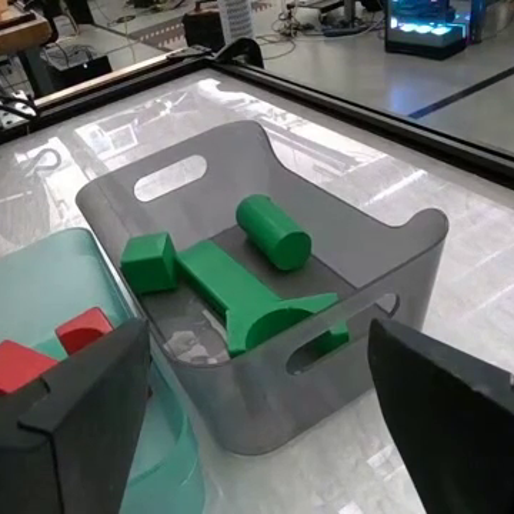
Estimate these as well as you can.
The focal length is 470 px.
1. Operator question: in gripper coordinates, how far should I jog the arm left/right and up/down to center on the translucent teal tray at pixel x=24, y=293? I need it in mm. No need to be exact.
136 millimeters to the left and 71 millimeters down
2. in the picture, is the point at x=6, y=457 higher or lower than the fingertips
lower
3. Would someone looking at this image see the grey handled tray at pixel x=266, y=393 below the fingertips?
yes
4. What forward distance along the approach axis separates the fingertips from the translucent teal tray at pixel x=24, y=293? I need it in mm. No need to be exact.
171 millimeters
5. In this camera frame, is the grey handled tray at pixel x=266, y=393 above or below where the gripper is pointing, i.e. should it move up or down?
down
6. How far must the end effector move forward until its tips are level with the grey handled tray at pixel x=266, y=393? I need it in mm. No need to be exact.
63 millimeters
